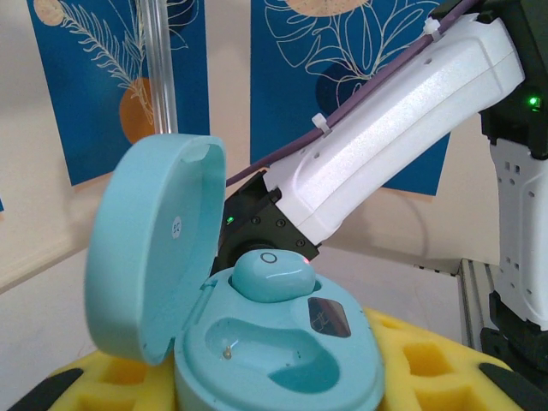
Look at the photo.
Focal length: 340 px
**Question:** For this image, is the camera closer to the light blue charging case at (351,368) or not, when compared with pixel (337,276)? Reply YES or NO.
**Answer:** YES

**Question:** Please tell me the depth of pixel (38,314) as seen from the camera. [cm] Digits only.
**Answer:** 51.3

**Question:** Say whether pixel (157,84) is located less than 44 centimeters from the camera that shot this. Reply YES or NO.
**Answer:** NO

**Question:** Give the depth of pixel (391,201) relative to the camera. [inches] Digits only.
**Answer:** 28.0

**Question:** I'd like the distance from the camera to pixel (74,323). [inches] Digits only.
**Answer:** 19.7

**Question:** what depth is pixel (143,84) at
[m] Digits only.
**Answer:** 0.787

